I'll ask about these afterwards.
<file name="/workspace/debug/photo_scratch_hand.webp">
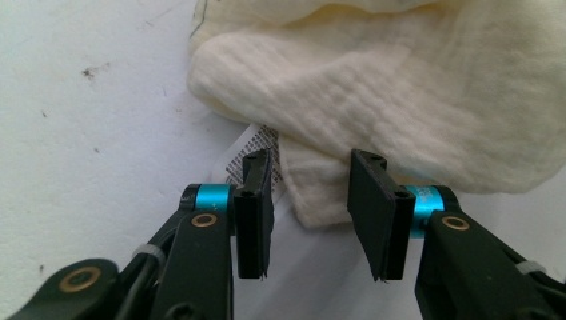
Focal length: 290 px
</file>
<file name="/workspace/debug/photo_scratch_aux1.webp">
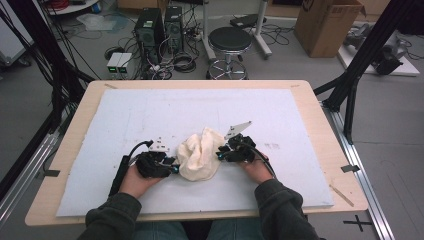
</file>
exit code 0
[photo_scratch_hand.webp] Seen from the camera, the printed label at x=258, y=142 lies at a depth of 4 inches.
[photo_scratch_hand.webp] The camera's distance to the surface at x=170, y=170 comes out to 5 inches.
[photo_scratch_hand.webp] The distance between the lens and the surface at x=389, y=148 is 4 inches.
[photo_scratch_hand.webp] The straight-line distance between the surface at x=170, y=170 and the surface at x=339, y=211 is 3 inches.
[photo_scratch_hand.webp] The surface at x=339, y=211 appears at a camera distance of 4 inches.
